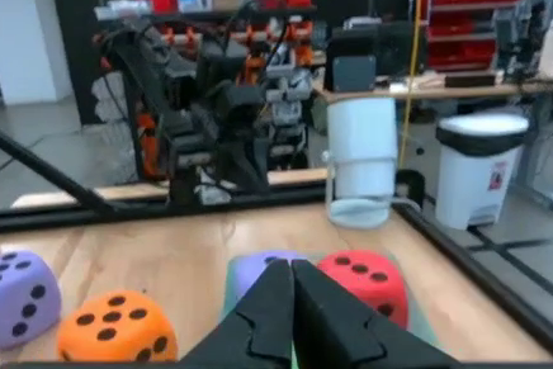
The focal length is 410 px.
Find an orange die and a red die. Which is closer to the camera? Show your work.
Orange die: at (117, 330), depth ≈ 34.9 cm
Red die: at (365, 273), depth ≈ 40.4 cm
Depths: 34.9 < 40.4
Closer to the camera: orange die
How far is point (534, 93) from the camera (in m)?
2.18
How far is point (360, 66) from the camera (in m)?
2.21
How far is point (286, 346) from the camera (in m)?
0.06
